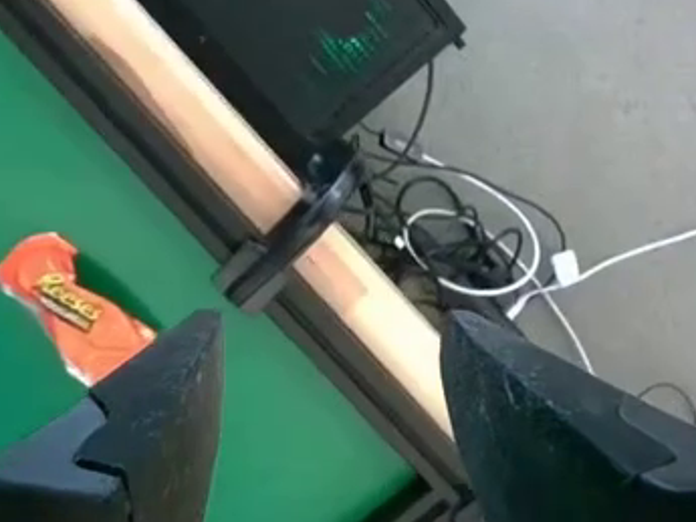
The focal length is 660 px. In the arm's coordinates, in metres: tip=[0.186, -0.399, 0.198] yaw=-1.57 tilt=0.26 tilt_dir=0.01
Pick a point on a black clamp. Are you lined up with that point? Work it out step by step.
Black clamp: at (253, 273)
Going straight down, the gripper lands at: (312, 247)
Offset right in the picture ~ -0.024 m
Offset up in the picture ~ -0.012 m
Picture right, in the arm's axes = (cos(yaw), sin(yaw)) = (cos(-1.57), sin(-1.57)) = (0.001, -1.000)
Picture up, in the arm's axes = (-sin(yaw), cos(yaw)) = (1.000, 0.001)
Move = offset right * picture right + offset up * picture up = -0.024 * (0.001, -1.000) + (-0.012) * (1.000, 0.001) = (-0.012, 0.024) m
New position = tip + move = (0.186, -0.399) + (-0.012, 0.024) = (0.174, -0.375) m
Length of the move = sqrt((-0.012)**2 + 0.024**2) = 0.027 m
Lined up (within 0.02 m)? 0.027 >= 0.02, so no
